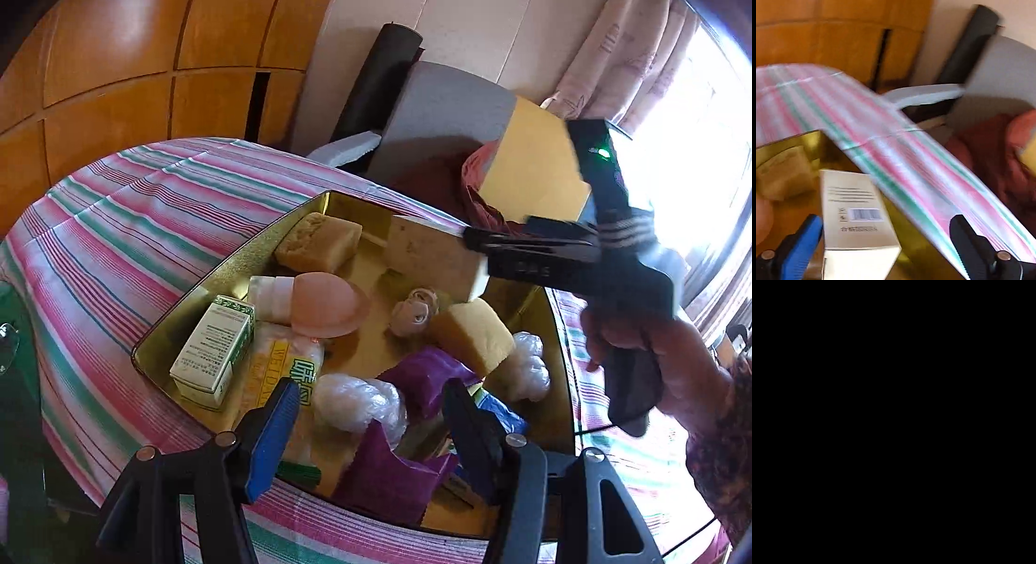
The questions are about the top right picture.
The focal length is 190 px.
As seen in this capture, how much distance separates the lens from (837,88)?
1.515ft

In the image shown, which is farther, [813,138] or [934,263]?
[813,138]

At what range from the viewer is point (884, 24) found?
872mm

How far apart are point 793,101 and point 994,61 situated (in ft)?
2.554

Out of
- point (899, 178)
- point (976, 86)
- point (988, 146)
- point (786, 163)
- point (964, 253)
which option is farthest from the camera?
point (976, 86)

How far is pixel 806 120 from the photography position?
32.7cm

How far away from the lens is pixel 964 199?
0.858ft

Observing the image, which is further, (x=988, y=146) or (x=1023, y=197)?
(x=988, y=146)

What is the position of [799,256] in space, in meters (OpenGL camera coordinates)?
(-0.046, -0.054, -0.068)

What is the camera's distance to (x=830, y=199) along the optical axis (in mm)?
122

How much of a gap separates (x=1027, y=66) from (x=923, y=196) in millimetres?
742

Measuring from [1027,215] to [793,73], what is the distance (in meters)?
0.819

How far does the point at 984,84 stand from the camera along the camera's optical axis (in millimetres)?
738

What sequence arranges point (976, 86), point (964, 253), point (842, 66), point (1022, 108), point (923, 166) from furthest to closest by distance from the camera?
point (842, 66) → point (976, 86) → point (1022, 108) → point (923, 166) → point (964, 253)

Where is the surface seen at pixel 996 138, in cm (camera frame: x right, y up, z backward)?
(31.6, 1.3, -53.0)

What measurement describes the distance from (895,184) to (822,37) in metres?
0.753

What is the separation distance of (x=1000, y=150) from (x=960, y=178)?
0.925 ft

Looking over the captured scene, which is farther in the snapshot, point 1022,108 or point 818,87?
point 1022,108

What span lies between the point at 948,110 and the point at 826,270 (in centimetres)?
87.5

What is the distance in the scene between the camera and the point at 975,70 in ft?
2.499

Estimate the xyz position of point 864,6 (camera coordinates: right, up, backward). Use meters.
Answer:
(-0.136, 0.647, -0.725)

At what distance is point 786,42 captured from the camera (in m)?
0.595

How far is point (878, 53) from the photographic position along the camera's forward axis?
97.7 cm
